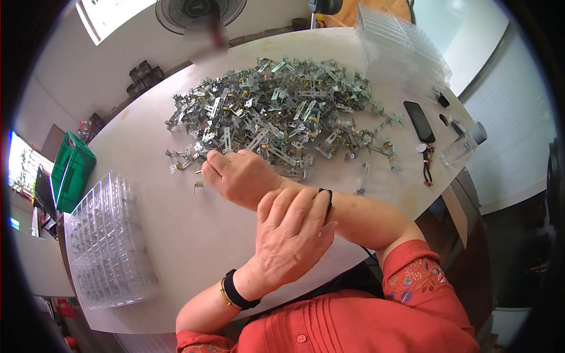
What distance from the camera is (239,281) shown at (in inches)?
9.23

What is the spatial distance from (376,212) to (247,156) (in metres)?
0.217

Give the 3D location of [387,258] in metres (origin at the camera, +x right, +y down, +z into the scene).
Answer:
(0.162, 0.120, 0.237)

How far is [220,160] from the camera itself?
0.832 feet

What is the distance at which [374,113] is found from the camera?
0.478 meters

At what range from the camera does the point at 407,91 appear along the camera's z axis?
1.639ft

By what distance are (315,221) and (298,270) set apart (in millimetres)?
75

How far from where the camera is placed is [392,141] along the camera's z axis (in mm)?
453

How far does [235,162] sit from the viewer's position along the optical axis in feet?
0.855

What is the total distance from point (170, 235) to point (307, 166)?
0.368m

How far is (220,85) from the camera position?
0.466 m

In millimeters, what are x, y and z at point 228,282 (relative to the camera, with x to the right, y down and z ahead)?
(-90, 155, 243)

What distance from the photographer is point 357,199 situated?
0.885ft

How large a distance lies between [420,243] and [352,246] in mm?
164

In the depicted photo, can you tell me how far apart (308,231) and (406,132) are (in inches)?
19.23

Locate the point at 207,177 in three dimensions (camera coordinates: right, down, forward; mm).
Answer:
(-118, -9, 256)

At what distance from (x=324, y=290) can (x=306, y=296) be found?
0.042m

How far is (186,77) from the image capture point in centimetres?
56.2
